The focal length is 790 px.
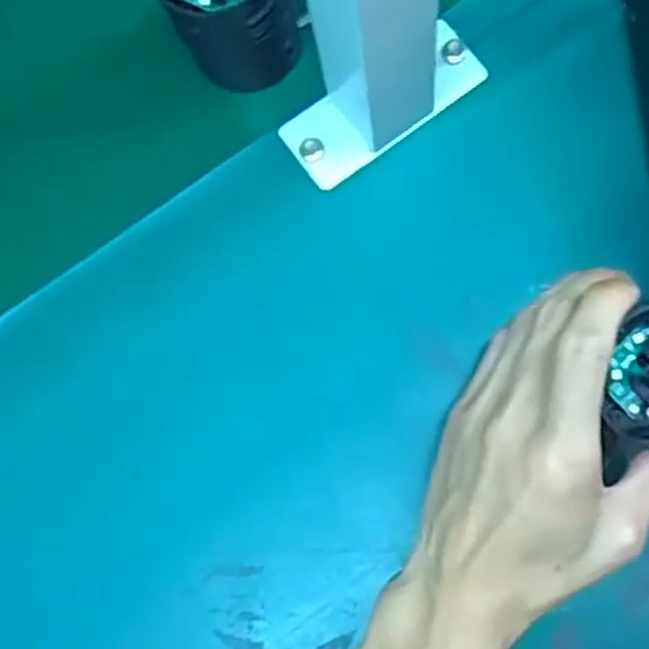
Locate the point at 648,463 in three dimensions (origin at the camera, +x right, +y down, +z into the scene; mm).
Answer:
(125, 53, 290)

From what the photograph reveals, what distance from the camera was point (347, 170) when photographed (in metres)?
0.379

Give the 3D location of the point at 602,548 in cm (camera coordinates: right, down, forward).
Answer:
(10.4, 8.4, 28.3)

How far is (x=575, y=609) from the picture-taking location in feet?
1.053

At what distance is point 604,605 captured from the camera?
12.62 inches

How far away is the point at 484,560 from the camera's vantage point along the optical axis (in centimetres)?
28.6

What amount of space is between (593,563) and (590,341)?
9.0 centimetres

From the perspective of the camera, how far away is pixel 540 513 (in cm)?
27.0

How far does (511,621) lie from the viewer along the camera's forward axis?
0.948 feet

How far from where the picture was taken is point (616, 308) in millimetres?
266

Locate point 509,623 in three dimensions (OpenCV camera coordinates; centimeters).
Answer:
(7.0, 11.4, 28.9)

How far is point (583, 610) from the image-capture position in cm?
32.0

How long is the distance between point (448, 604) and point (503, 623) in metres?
0.022

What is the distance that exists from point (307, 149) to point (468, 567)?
207mm

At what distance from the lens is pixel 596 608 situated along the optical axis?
1.052 feet
